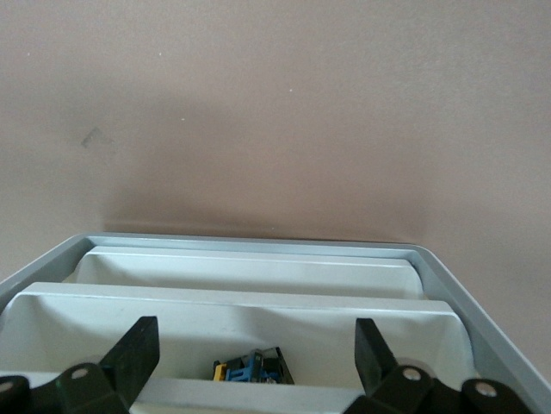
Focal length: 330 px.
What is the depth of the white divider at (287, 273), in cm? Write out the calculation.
True size ≈ 25.2 cm
Edges: (79, 264), (420, 279)
Size in pixels = √((420 - 79)² + (279 - 264)²) = 341 px
Distance from the camera = focal length · true size / size in pixels = 330 · 25.2 / 341 = 24.4 cm
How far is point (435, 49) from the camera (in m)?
0.221
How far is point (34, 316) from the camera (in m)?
0.192
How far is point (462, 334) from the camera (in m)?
0.174
